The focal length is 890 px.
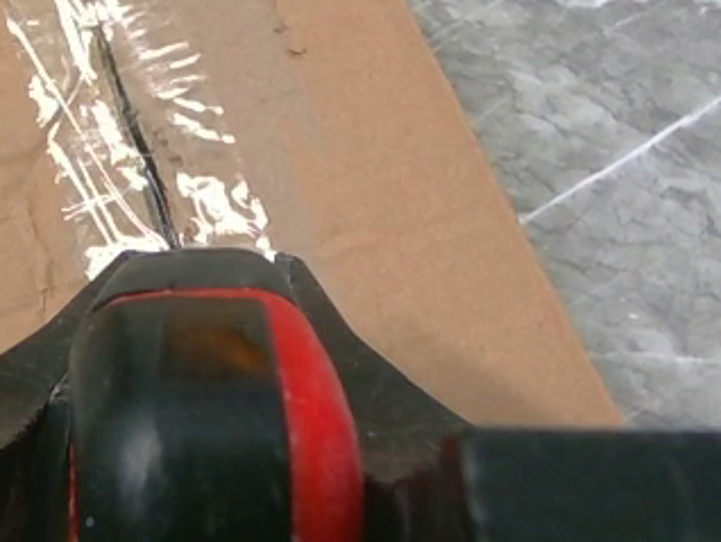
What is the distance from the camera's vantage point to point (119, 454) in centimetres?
6.3

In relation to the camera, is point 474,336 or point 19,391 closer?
point 19,391

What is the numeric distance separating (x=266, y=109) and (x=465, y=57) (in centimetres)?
14.8

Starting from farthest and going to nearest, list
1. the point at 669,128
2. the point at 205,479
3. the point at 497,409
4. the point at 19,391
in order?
the point at 669,128 > the point at 497,409 > the point at 19,391 > the point at 205,479

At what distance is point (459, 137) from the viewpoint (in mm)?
228

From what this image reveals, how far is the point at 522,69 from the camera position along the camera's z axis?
1.157 ft

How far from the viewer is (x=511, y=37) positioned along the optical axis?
1.168 ft

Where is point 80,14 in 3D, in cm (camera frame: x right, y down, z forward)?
(-7.5, -6.9, 22.8)

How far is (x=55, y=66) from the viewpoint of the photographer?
0.731 ft

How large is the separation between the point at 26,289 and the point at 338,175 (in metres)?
0.081

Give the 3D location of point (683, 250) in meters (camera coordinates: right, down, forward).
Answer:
(0.115, -0.008, 0.340)

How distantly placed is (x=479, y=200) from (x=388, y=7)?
58 mm

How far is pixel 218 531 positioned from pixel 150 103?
0.177m

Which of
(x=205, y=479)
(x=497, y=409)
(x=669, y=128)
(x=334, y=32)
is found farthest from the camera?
(x=669, y=128)

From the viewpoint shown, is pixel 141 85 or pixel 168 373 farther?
pixel 141 85

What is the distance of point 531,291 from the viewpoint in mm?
220

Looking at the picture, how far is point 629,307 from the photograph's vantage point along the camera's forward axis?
0.332 meters

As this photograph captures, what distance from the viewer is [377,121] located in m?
0.227

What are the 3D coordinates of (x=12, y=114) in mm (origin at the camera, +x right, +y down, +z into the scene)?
(-89, -40, 218)

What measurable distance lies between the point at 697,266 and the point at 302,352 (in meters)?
0.293

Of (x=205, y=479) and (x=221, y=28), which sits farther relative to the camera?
(x=221, y=28)

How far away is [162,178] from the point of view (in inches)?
8.57
